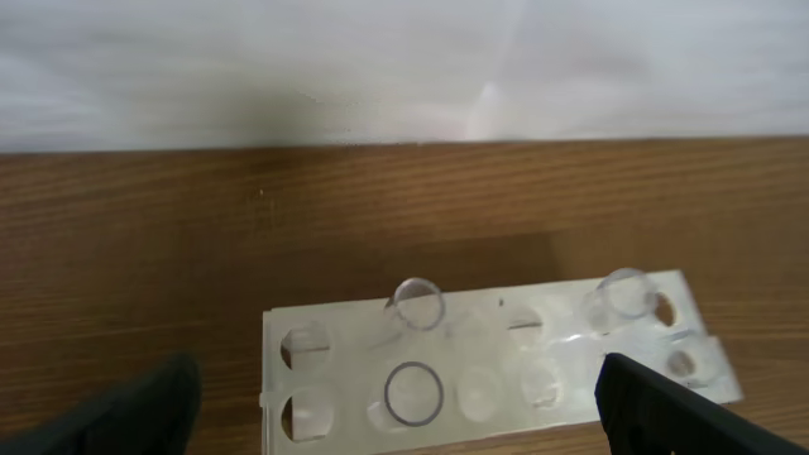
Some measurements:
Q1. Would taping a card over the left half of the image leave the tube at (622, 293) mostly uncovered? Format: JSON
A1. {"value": "yes"}

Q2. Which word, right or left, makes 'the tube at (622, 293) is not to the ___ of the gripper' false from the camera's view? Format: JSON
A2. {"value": "right"}

